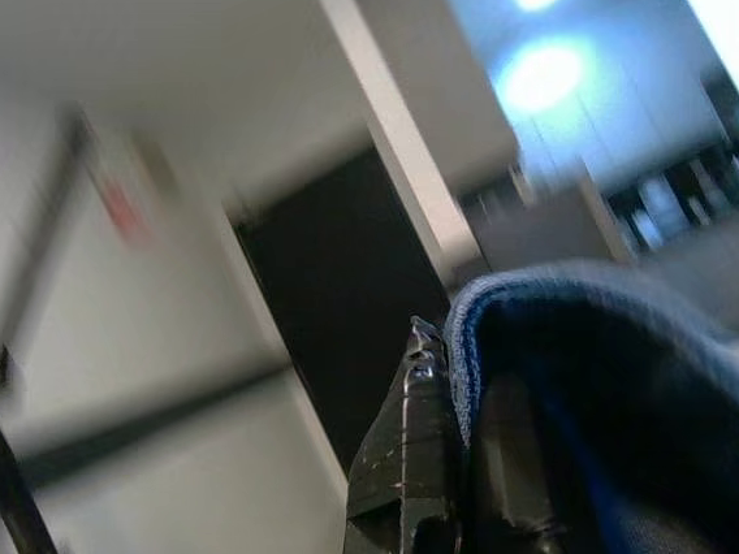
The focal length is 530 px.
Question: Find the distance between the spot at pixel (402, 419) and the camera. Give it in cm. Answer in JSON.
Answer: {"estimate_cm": 7.5}

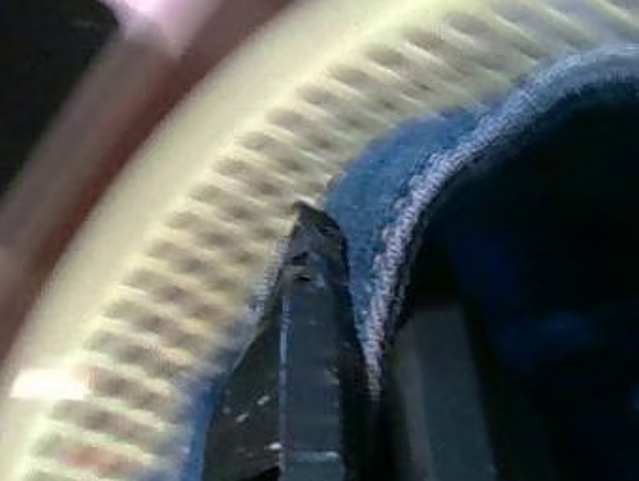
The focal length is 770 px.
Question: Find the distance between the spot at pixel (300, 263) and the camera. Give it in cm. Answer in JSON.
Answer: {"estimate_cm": 8.7}

